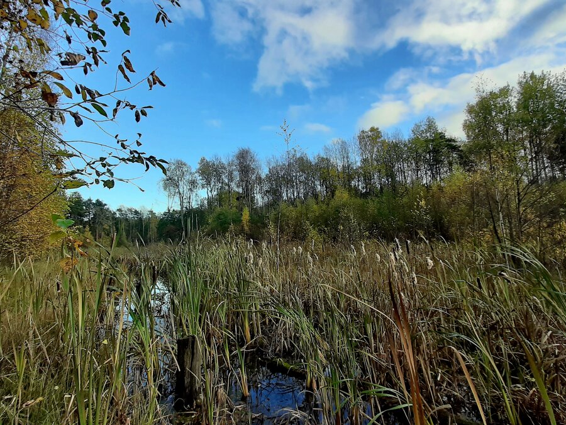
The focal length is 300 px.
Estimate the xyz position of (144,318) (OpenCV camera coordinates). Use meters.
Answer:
(-1.02, 0.77, 2.09)

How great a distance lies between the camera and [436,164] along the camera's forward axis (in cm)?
3032

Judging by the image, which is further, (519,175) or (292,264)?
(519,175)

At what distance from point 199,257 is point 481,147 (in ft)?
64.3

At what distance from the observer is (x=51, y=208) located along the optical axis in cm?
776

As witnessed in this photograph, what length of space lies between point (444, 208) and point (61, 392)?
63.2 ft

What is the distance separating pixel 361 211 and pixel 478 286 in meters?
21.9

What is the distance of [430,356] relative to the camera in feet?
8.33

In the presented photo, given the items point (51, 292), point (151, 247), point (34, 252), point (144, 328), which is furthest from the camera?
point (34, 252)

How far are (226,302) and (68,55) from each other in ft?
8.53

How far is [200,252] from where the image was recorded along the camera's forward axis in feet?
14.8

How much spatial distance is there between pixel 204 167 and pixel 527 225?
38579 millimetres

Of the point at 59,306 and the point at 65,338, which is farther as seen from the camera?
the point at 59,306

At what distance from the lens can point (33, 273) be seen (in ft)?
7.18

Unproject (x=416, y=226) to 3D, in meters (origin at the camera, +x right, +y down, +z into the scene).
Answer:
(7.91, 0.84, 18.82)

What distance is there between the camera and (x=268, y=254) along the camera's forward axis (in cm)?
578

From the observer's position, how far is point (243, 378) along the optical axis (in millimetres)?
2665

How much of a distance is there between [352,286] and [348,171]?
2833cm

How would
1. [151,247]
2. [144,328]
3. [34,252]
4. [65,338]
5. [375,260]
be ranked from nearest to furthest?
[65,338] < [144,328] < [151,247] < [375,260] < [34,252]

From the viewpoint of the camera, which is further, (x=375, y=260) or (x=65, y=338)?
(x=375, y=260)

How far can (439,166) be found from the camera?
1195 inches

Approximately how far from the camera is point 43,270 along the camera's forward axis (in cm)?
317

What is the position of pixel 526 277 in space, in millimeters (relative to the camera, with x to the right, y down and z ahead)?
(1875, 504, 2513)
